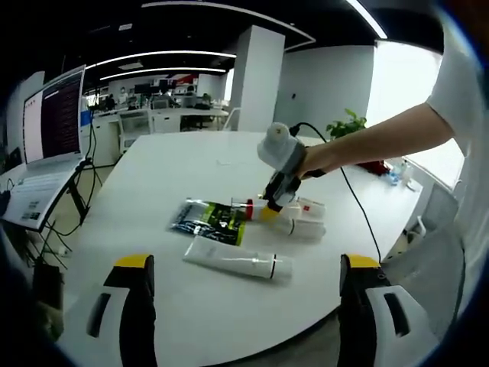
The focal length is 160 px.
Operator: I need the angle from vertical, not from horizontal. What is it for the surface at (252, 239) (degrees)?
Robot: 90
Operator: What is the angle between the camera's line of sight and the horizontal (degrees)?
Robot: 30
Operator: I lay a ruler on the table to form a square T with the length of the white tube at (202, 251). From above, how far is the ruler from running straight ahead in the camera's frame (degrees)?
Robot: 13
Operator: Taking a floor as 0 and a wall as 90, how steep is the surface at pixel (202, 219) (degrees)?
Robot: 2
